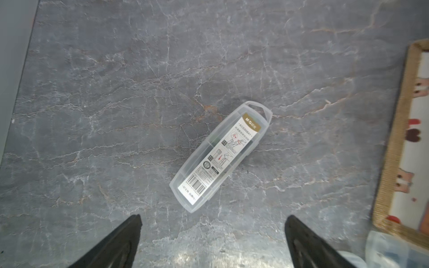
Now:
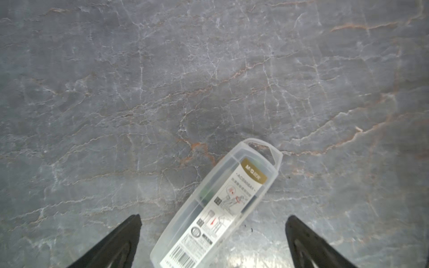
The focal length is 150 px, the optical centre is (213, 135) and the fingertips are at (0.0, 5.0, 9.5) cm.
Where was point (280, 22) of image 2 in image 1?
[274, 23]
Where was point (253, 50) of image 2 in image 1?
[254, 41]
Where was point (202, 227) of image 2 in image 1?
[212, 161]
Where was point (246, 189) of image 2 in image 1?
[245, 135]
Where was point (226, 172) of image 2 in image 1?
[231, 122]
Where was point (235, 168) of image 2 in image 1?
[237, 120]
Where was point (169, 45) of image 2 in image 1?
[191, 32]
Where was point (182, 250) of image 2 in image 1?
[195, 178]
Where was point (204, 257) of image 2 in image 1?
[212, 183]
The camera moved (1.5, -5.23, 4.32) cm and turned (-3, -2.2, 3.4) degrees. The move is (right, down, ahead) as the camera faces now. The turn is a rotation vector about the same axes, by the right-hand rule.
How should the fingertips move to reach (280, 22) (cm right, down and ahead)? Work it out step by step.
Same point in image 1: (274, 23)
Lens distortion: small, but non-square pixels can throw off triangulation
Depth by eye ≈ 14.7 cm
Right of the camera ≈ 6.6 cm
Down from the camera ≈ -10.3 cm
From the fingertips = (right, down, depth) − fingertips = (6.6, -10.3, 14.7) − (0.0, 5.0, 9.5) = (6.6, -15.3, 5.2) cm
Between the fingers? no
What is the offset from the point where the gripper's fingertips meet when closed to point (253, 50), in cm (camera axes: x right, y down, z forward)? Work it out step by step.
Same point in image 1: (254, 41)
Lens distortion: small, but non-square pixels can throw off triangulation
Depth by eye ≈ 14.8 cm
Right of the camera ≈ 4.0 cm
Down from the camera ≈ -7.8 cm
From the fingertips = (right, down, depth) − fingertips = (4.0, -7.8, 14.8) − (0.0, 5.0, 9.5) = (4.0, -12.8, 5.3) cm
Between the fingers? no
